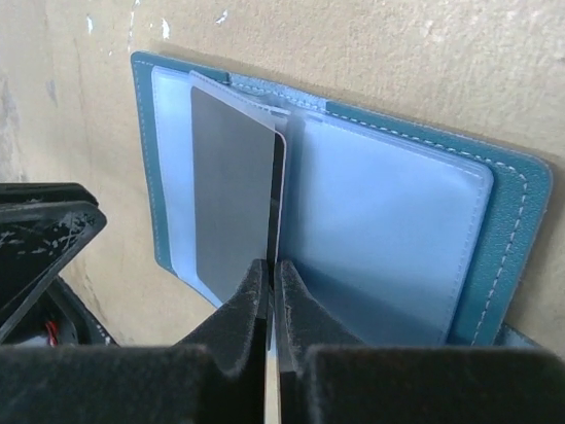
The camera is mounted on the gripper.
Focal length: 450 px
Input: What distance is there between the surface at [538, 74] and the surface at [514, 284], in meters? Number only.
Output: 0.044
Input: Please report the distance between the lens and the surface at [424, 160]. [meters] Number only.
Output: 0.106
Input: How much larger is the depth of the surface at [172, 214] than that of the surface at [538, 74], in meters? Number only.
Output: 0.112
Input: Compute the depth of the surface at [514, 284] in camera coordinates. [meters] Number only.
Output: 0.099
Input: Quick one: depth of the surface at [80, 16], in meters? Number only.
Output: 0.227
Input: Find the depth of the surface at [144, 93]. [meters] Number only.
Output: 0.186
